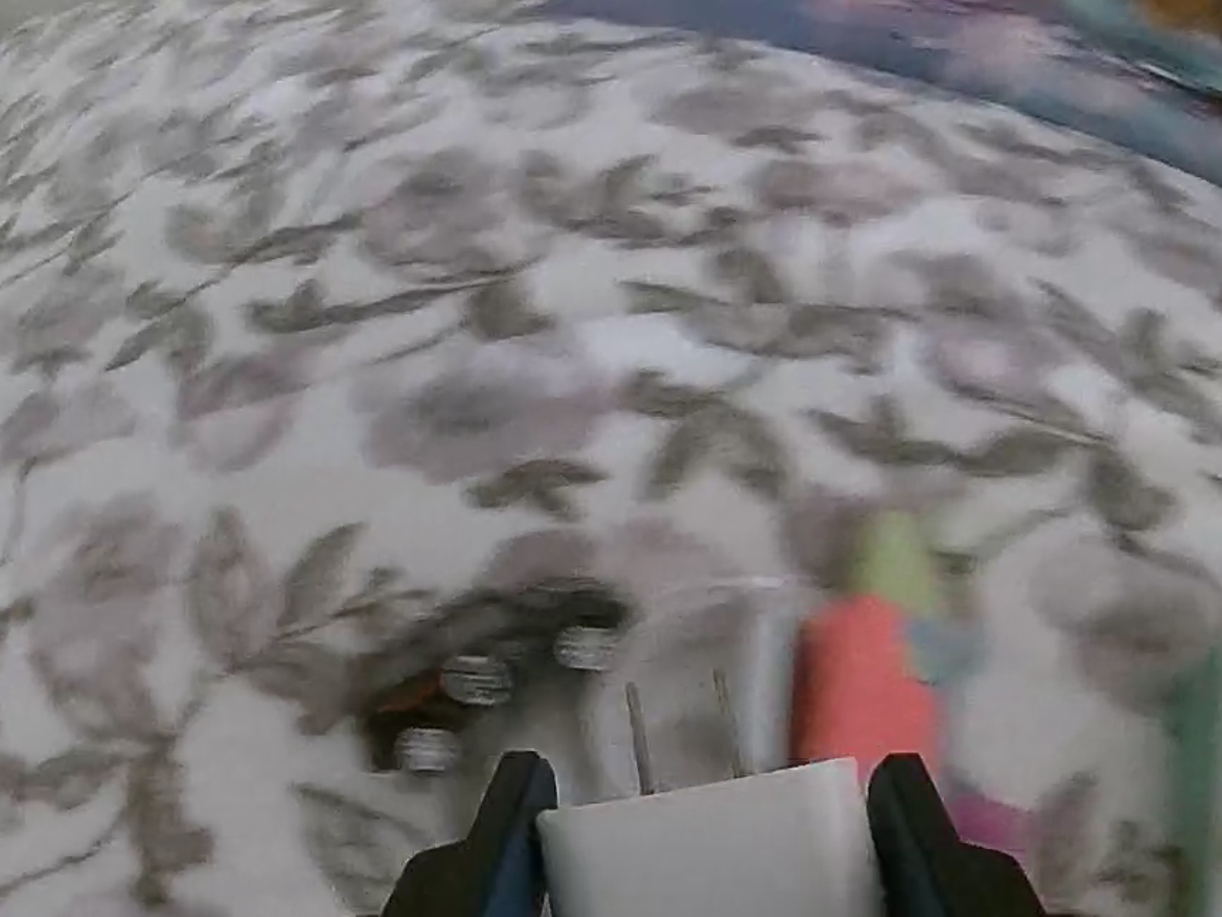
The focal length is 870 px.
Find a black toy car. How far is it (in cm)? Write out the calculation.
Location: (475, 656)
Edge pixels: (366, 742), (605, 586)
Apparent span = √((605 − 366)² + (742 − 586)²) = 285 px
Real span ≈ 6.5 cm
Distance = focal length × real span / apparent span = 870 × 6.5 / 285 = 19.8 cm
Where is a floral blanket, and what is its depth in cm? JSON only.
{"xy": [223, 336], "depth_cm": 26.8}
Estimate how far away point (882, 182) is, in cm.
32.0
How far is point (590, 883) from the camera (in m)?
0.095
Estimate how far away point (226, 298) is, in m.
0.277
